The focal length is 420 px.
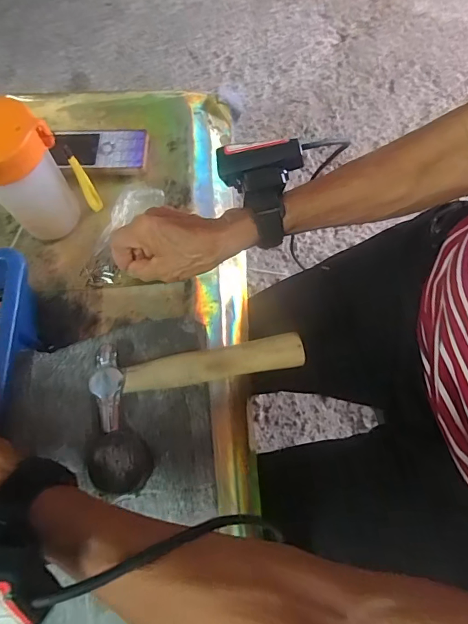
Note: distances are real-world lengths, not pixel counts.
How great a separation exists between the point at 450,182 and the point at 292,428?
0.655 meters

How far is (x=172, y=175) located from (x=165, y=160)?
0.020 metres

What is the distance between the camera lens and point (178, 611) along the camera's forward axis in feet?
0.607

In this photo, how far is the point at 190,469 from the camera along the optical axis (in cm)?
29.4

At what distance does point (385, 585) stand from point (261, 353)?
153 millimetres

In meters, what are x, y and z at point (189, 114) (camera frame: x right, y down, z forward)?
(-0.053, -0.237, 0.480)

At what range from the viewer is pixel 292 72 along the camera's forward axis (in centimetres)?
120.5

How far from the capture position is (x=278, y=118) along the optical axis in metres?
1.154

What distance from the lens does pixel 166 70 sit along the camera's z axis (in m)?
1.223

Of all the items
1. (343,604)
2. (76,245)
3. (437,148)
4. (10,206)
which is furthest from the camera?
(76,245)

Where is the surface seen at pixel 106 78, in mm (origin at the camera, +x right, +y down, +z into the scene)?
(-385, -707, 1194)

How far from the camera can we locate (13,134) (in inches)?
12.09

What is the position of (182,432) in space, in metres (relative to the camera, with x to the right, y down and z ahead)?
(-0.037, 0.083, 0.305)

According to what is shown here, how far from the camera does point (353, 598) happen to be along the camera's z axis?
0.178 meters

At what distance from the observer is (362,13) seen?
128.1 centimetres

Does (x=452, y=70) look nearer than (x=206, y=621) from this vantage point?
No

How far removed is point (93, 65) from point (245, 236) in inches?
47.53

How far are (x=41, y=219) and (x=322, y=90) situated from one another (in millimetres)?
1072

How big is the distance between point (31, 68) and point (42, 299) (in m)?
1.205

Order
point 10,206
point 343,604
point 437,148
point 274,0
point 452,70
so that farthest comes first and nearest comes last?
1. point 274,0
2. point 452,70
3. point 10,206
4. point 437,148
5. point 343,604

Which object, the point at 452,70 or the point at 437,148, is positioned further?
the point at 452,70

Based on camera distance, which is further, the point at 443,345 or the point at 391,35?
the point at 391,35

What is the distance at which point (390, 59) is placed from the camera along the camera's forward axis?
3.945 ft
